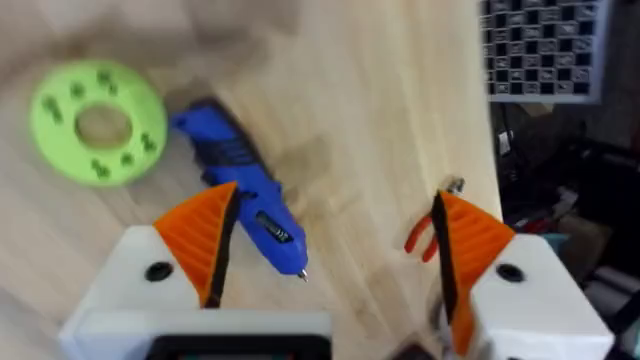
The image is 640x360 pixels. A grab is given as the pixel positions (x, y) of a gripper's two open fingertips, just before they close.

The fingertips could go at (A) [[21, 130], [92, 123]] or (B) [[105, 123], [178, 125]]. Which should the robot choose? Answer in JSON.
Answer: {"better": "A", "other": "blocked"}

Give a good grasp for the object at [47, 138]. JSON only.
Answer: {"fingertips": [[95, 116], [135, 191]]}

